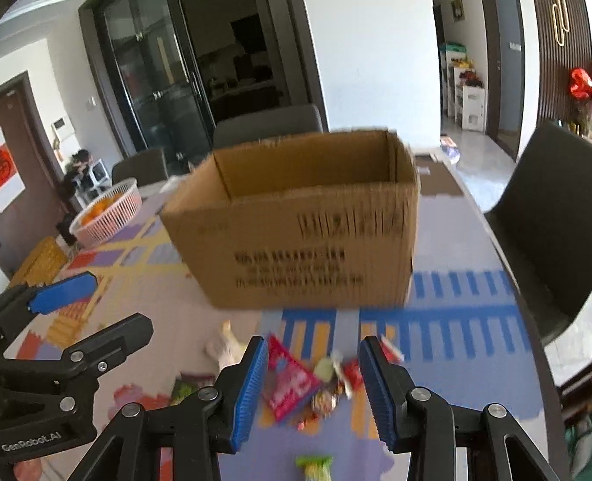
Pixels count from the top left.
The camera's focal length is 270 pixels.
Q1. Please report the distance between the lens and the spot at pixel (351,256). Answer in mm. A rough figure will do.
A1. 228 mm, roughly.

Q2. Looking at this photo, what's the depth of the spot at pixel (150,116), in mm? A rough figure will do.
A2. Somewhere near 1633 mm.

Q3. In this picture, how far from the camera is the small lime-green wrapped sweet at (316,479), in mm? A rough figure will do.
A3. Maybe 147 mm.

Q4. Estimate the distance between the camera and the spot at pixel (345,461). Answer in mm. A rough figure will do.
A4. 163 mm or so.

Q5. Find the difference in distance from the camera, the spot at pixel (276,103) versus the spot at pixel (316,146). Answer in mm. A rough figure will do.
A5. Something like 2822 mm.

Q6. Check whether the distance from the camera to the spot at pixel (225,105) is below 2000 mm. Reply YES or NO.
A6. NO

